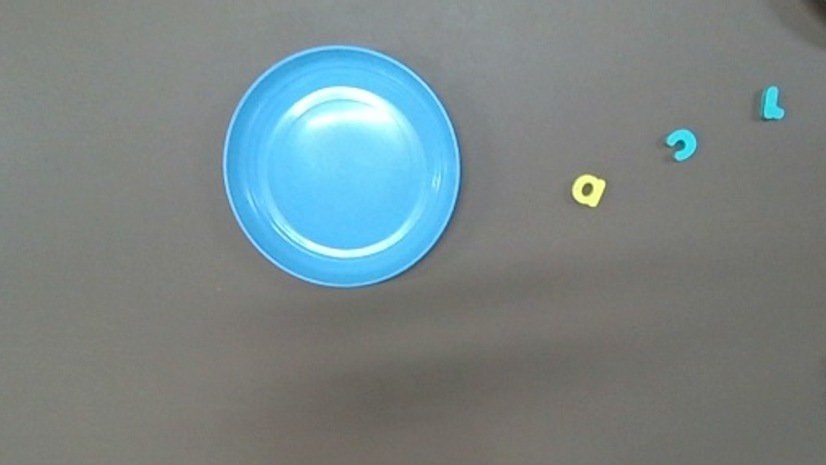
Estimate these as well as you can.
Question: Not the length, the width: how wide is the blue plate at (342, 155)? Reply in plain English.
Answer: From the image, the width of the blue plate at (342, 155) is estimated at 19.7 centimeters.

